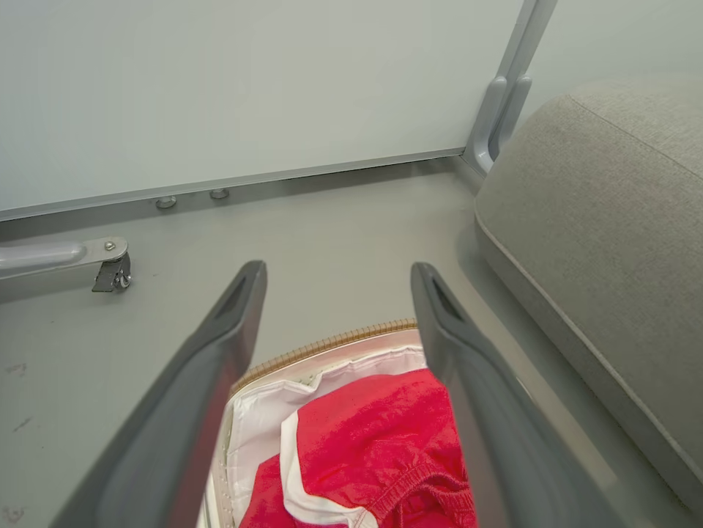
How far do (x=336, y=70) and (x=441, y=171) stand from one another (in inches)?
16.09

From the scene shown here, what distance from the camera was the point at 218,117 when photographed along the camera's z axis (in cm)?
55.8

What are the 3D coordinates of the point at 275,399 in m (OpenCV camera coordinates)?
(-0.079, 0.141, 0.372)

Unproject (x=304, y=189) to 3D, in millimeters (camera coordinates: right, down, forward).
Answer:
(-104, -166, 782)

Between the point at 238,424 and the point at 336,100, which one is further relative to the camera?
the point at 336,100

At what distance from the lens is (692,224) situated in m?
0.35

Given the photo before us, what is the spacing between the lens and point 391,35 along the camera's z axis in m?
0.57

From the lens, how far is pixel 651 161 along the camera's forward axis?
0.38 m

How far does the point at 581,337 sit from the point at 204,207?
67.2cm

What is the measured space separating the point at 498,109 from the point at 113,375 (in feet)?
2.83

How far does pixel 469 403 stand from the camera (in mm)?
72

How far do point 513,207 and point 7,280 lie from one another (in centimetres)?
80.4

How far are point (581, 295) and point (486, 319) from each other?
0.17 meters

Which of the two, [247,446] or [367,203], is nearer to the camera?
[247,446]

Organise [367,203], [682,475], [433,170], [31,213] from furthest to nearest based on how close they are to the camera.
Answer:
1. [433,170]
2. [367,203]
3. [31,213]
4. [682,475]

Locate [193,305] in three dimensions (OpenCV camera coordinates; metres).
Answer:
(-0.251, 0.066, 0.556)

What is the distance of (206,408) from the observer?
0.07m

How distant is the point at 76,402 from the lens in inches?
17.32

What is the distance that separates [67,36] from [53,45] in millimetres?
22

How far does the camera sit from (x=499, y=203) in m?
0.55

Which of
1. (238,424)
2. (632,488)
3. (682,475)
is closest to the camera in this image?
(238,424)

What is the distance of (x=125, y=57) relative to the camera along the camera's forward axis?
1.463 feet

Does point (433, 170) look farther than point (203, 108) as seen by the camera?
Yes
